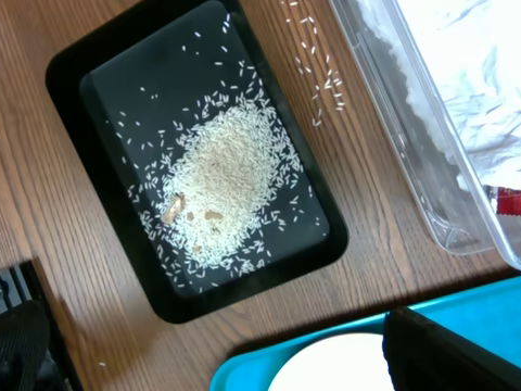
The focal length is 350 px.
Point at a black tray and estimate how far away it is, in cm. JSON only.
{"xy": [130, 63], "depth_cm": 34.5}
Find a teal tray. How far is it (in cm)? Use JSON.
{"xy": [504, 314], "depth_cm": 30.6}
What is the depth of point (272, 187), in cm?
33.1
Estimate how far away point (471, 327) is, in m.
0.312
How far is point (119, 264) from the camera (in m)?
0.366
